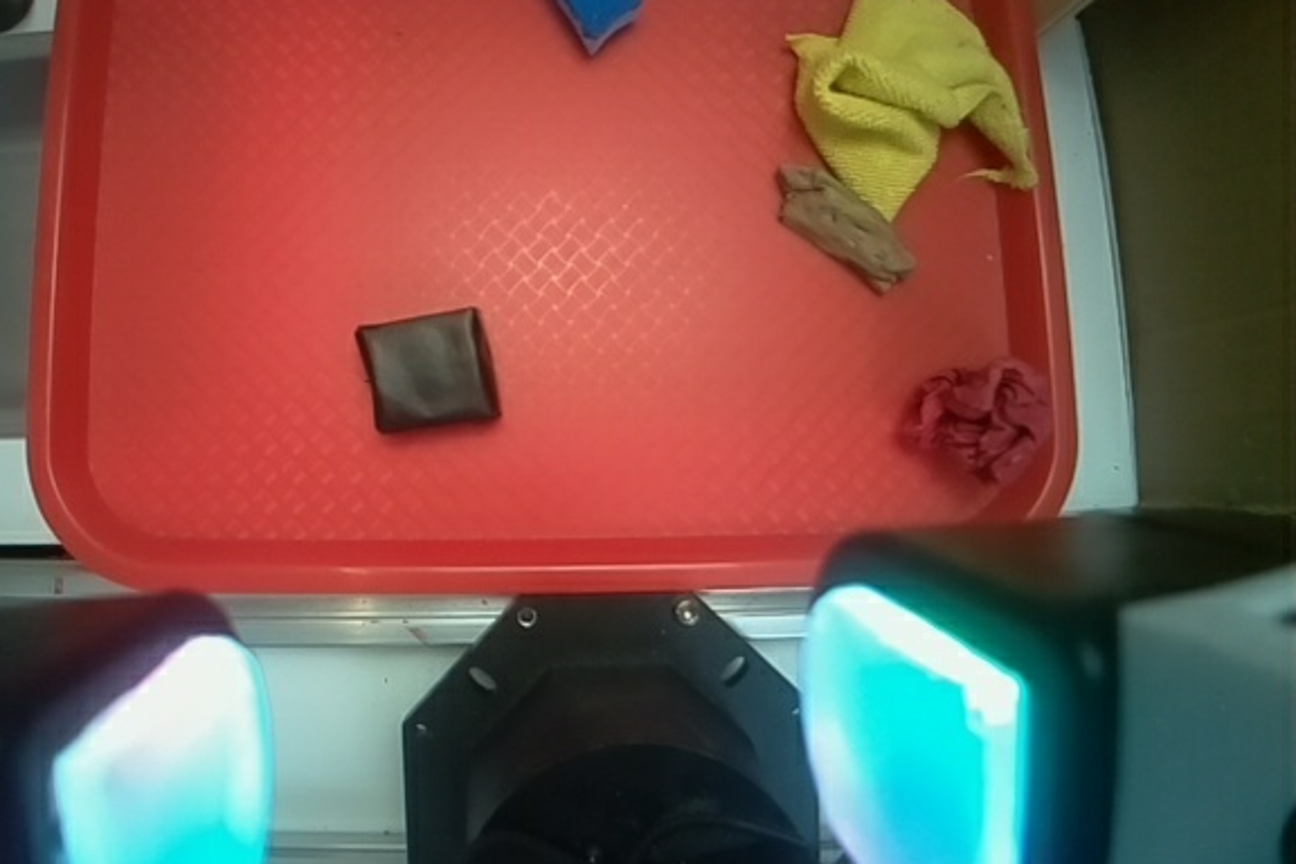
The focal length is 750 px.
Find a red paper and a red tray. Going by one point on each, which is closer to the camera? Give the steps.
Red paper: at (975, 415), depth ≈ 26.7 cm
Red tray: at (268, 167), depth ≈ 30.1 cm
Comparison: 26.7 < 30.1
Closer: red paper
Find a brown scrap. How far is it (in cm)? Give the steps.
Pixel: (844, 228)
Edge pixels: (778, 178), (906, 274)
Apparent size = √((906 - 778)² + (274 - 178)²) = 160 px
True size ≈ 6.3 cm
Distance from the camera = focal length · true size / apparent size = 750 · 6.3 / 160 = 29.5 cm
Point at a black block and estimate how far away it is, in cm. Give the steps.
Pixel: (430, 372)
Edge pixels: (370, 383), (492, 362)
Apparent size = √((492 - 370)² + (383 - 362)²) = 124 px
True size ≈ 4.7 cm
Distance from the camera = focal length · true size / apparent size = 750 · 4.7 / 124 = 28.4 cm
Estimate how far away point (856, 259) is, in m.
0.294
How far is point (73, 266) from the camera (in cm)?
28.9
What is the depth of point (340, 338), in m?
0.295
